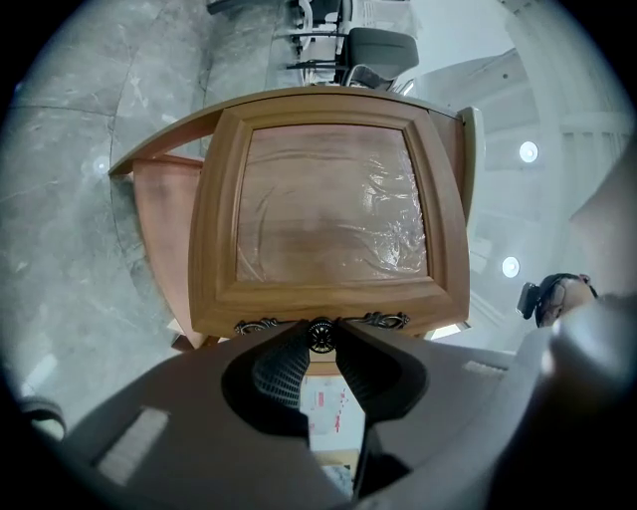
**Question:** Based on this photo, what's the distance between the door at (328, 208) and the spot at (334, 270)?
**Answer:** ~5.6 centimetres

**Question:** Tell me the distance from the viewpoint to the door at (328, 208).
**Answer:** ~13.3 centimetres

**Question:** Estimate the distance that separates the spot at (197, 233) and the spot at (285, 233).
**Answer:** ~9.3 centimetres

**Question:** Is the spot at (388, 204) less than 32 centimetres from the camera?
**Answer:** Yes

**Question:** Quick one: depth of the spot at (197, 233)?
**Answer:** ~12.7 centimetres

